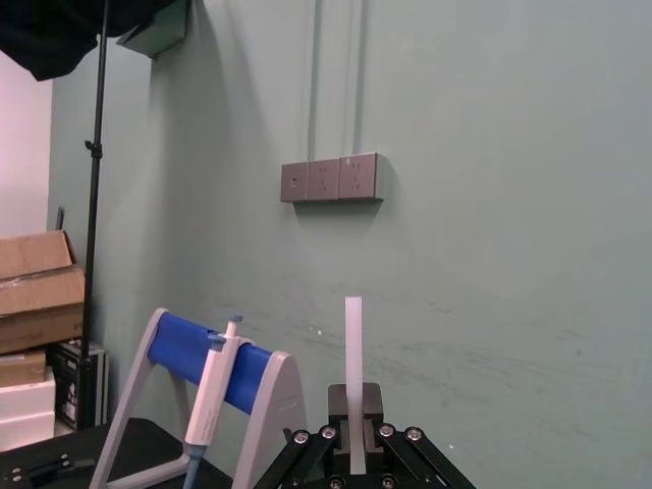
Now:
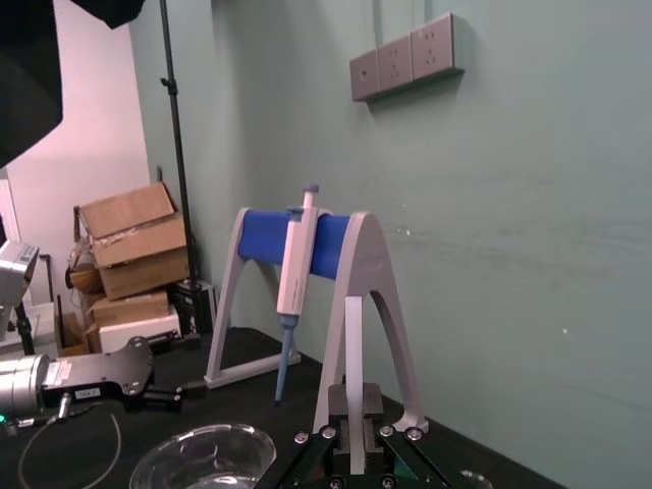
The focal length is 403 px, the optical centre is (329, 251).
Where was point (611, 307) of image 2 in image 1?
[489, 430]
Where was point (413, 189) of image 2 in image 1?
[328, 293]
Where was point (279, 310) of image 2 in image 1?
[188, 440]
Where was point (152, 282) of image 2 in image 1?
[29, 341]
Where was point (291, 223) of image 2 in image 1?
[212, 352]
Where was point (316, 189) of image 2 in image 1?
[240, 319]
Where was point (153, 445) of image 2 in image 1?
out of view
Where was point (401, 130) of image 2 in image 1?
[323, 237]
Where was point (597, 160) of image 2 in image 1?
[483, 301]
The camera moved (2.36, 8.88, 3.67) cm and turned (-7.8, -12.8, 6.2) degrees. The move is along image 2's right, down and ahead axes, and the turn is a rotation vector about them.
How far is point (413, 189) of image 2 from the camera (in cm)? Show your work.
In image 1: (328, 293)
Lens distortion: small
Corrected for the turn = (328, 293) rotated by (7.8, 12.8, -6.2) degrees = (421, 233)
Parallax in y = 233 - 189 = 44 px
Pixels from centre = 233 - 251 = -18 px
Depth = (focal length · move down - pixels from centre · move ahead) / parallax = (403 · 8.88 - (-18) · 3.67) / 44 = (3578.64 - (-66.06)) / 44 = 3644.7 / 44 = 82.8 cm
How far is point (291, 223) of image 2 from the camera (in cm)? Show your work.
In image 1: (212, 352)
Lens distortion: small
Corrected for the turn = (212, 352) rotated by (7.8, 12.8, -6.2) degrees = (315, 299)
Parallax in y = 299 - 223 = 76 px
Pixels from centre = 299 - 251 = 48 px
Depth = (focal length · move down - pixels from centre · move ahead) / parallax = (403 · 8.88 - 48 · 3.67) / 76 = (3578.64 - 176.16) / 76 = 3402.48 / 76 = 44.8 cm
